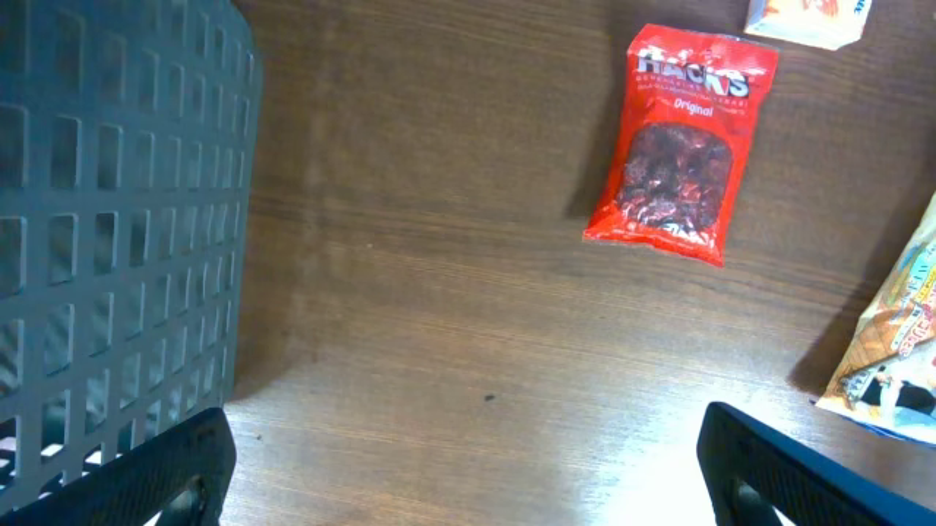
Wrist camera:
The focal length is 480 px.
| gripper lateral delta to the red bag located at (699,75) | 7 inches right |
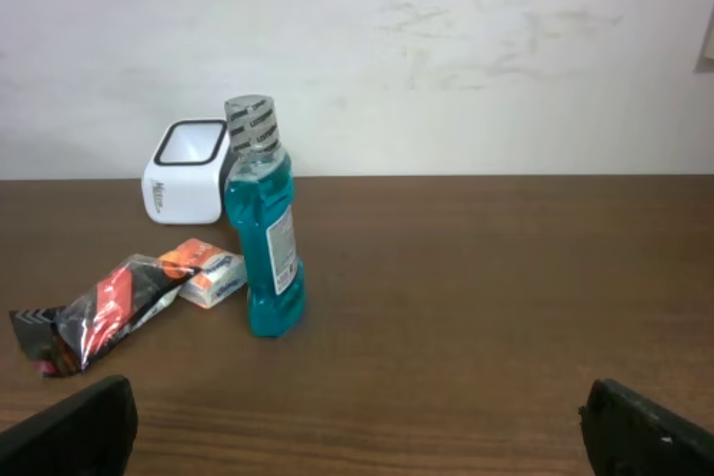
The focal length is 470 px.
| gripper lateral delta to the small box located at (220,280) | 5 inches left |
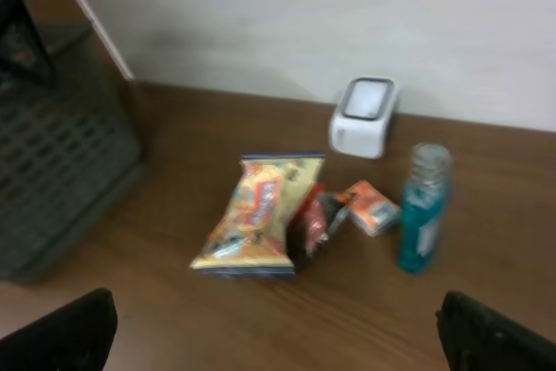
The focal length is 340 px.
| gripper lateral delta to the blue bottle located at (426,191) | 6 inches right |
